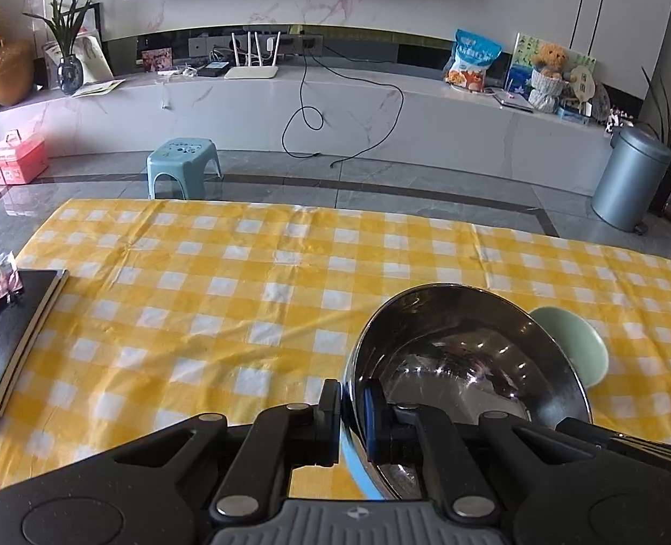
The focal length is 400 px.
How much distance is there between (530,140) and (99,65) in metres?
1.865

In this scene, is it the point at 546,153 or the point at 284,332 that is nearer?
the point at 284,332

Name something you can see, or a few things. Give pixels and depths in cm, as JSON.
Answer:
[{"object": "steel bowl", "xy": [468, 360], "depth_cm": 18.5}]

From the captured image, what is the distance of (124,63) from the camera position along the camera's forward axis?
153.0 centimetres

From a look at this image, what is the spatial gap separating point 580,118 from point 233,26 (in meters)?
1.487

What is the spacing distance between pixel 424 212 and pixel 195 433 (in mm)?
1259

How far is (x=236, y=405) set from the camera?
0.319 metres

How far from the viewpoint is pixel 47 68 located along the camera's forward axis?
142.4 cm

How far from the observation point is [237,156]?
1.487m

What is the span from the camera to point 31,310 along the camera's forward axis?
1.136 feet

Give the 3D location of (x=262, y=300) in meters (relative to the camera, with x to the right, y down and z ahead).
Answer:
(-0.075, 0.028, 0.411)

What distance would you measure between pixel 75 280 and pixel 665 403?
27.78 inches

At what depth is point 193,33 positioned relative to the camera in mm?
1432

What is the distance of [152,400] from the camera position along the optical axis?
314 millimetres

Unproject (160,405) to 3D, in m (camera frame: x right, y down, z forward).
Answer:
(-0.153, 0.113, 0.311)

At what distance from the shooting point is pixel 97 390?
0.313 m

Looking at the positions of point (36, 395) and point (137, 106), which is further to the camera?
point (137, 106)
